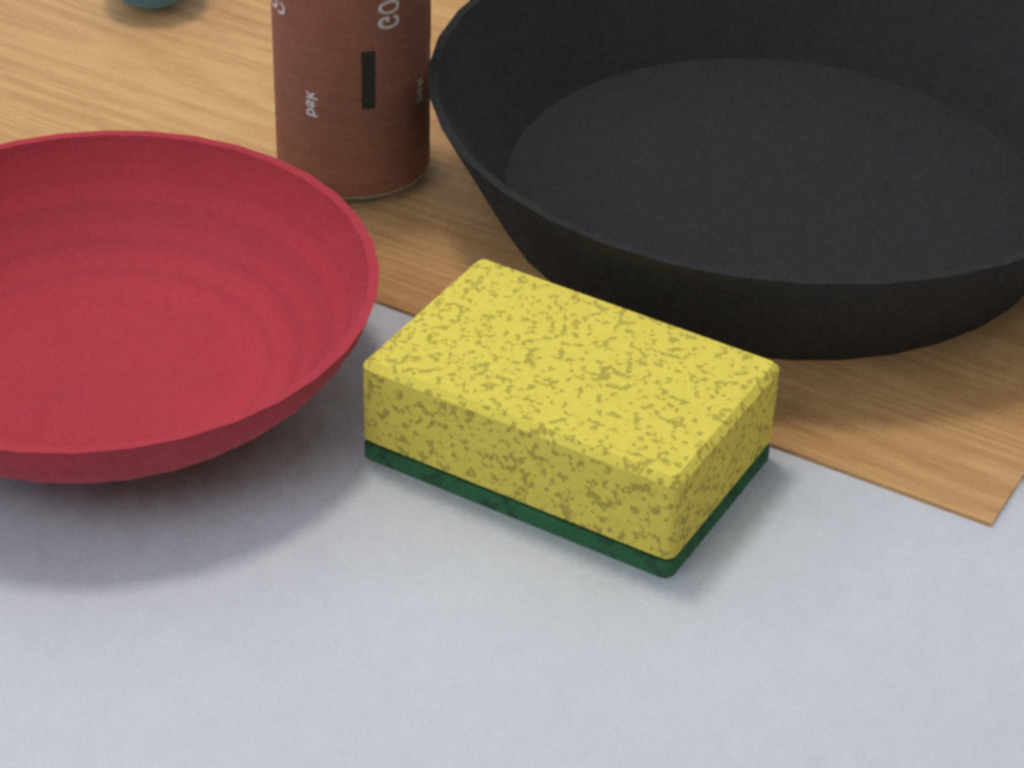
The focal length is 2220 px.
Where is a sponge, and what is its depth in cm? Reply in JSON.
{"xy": [571, 415], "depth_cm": 61.2}
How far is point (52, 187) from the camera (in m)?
0.72
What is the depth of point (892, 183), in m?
0.77
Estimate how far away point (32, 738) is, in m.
0.56
